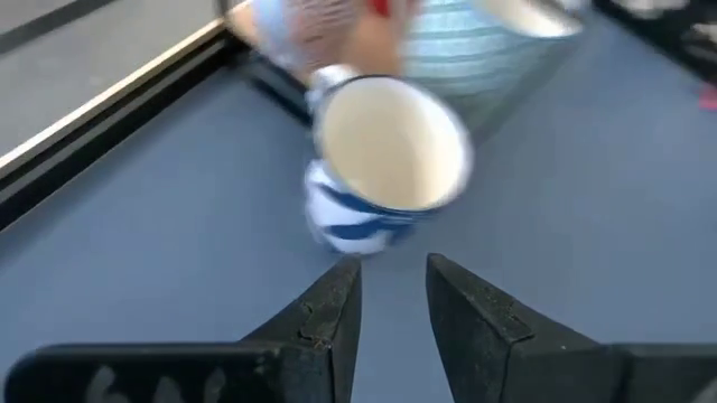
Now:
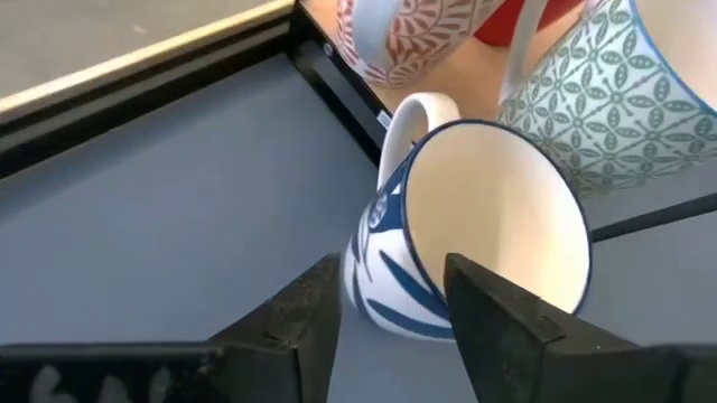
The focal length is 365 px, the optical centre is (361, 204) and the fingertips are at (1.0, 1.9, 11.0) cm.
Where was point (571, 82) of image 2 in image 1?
[438, 31]
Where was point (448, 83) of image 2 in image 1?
[357, 56]
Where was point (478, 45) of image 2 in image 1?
[377, 19]
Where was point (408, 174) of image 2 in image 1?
[324, 131]
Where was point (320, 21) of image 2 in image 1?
[242, 33]
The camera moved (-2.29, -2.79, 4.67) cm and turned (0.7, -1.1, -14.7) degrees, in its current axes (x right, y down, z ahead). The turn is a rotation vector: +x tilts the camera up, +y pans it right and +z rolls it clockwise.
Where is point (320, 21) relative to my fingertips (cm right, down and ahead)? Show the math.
In image 1: (242, 33)
Lens distortion: small
Without the rotation = (242, 33) rotated by (-0.7, 1.1, 14.7) degrees = (296, 16)
Disparity in x = 296 - 320 = -24 px
Pixels from centre = 296 - 361 = -65 px
Depth = (focal length * move right - pixels from centre * move ahead) / disparity = (365 * (-2.29) - (-65) * 4.67) / (-24) = (-835.85 - (-303.55)) / (-24) = -532.3 / (-24) = 22.2 cm
Right of the camera = (x - centre x) * depth / focal length = (320 - 361) * 22.2 / 365 = -2.5 cm
Down from the camera = (y - centre y) * depth / focal length = (21 - 204) * 22.2 / 365 = -11.1 cm
Offset = (right, down, depth) - fingertips = (-2.5, -11.1, 22.2) - (1.0, 1.9, 11.0) = (-3.5, -13.0, 11.2) cm
Is that point where the fingertips would close? no
